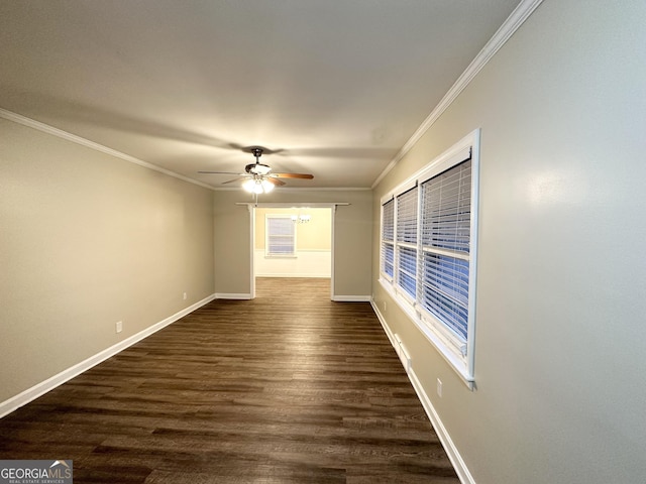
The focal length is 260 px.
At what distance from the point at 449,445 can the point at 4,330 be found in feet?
11.3

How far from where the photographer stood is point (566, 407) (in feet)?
2.84

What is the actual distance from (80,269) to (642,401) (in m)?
3.88

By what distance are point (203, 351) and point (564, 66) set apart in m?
3.87

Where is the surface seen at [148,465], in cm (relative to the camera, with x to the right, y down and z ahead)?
(-111, 142, 164)

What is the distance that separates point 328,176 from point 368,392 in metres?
3.21

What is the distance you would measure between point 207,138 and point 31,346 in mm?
2405

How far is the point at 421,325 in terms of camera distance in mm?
2238

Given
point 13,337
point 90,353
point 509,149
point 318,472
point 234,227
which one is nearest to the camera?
point 509,149

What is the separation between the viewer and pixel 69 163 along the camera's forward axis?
2533mm

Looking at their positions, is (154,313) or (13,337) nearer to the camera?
(13,337)

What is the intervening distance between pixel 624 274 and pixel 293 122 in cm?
217

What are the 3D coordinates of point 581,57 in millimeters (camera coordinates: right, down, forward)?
(838, -596, 834)

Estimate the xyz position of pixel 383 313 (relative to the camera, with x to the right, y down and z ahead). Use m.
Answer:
(0.98, 1.16, 4.21)

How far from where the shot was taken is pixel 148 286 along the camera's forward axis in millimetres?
3689

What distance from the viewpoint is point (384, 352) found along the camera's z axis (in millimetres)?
3209

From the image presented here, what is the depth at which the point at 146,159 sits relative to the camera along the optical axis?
341 cm

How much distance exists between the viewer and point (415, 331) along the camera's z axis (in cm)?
246

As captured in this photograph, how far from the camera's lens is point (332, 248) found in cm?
555

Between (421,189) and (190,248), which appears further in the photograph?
(190,248)

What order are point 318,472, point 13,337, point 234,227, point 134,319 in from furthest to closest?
point 234,227, point 134,319, point 13,337, point 318,472

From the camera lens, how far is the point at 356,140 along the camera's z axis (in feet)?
8.71

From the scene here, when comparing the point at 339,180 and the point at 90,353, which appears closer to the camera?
the point at 90,353
